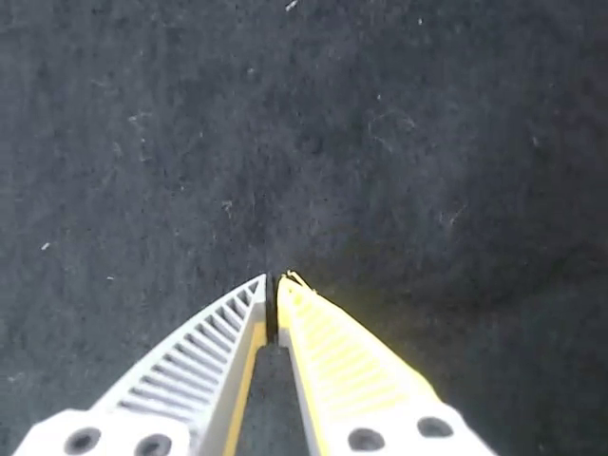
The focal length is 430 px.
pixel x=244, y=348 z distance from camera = 10.3 centimeters
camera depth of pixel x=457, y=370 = 12.3 centimeters
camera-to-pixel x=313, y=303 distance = 11.3 centimeters
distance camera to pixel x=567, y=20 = 12.2 centimeters
